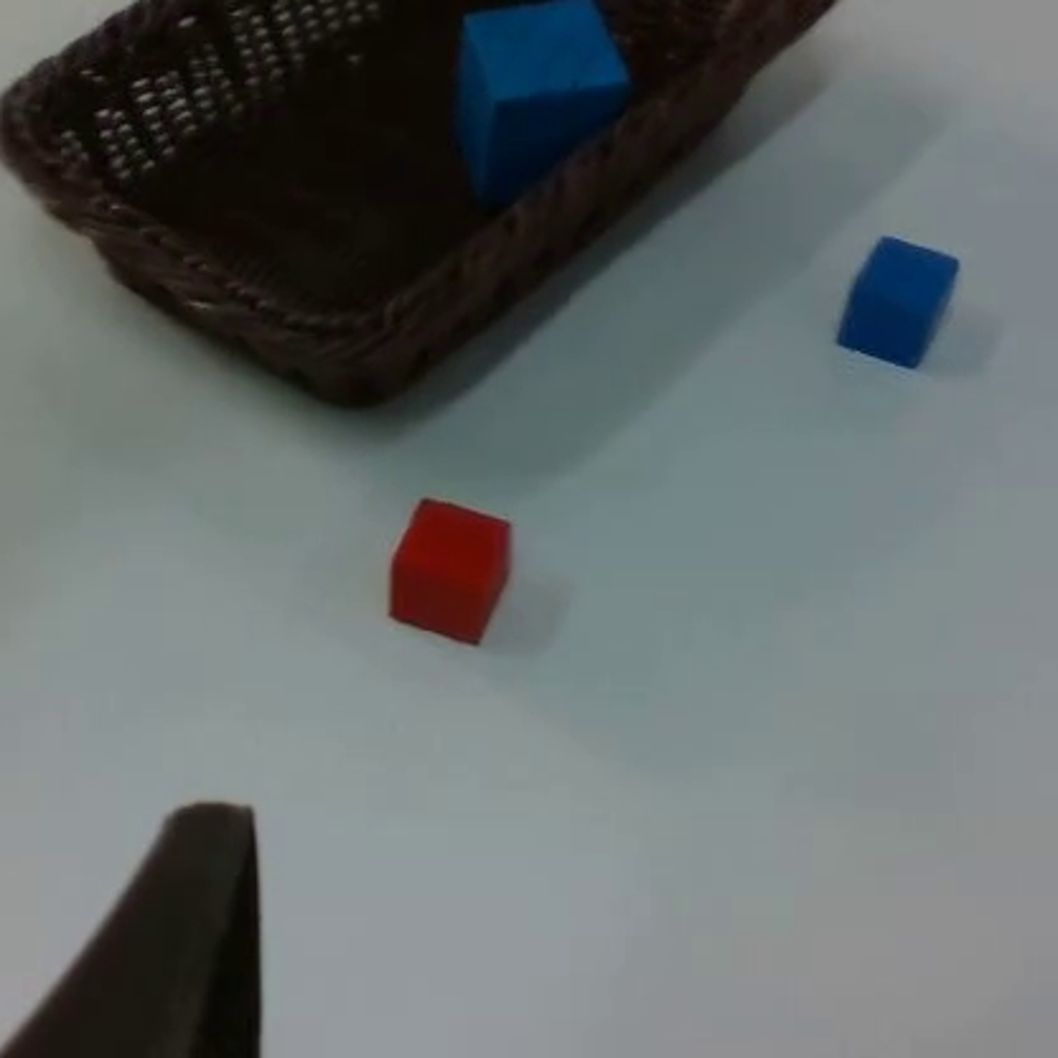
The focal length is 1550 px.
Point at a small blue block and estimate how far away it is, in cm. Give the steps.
Location: (901, 301)
Edge pixels: (877, 360), (916, 244)
Span in pixels = √((916 − 877)² + (360 − 244)²) = 122 px
Actual span ≈ 4.1 cm
Depth = focal length × actual span ÷ span in pixels = 1550 × 4.1 ÷ 122 = 52.1 cm
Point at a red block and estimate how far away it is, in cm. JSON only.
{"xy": [448, 570], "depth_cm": 45.6}
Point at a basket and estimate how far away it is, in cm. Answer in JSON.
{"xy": [202, 270], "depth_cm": 49.9}
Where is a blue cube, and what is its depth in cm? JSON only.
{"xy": [540, 82], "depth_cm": 54.7}
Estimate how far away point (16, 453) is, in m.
0.535
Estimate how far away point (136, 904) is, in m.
0.099
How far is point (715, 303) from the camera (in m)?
0.569
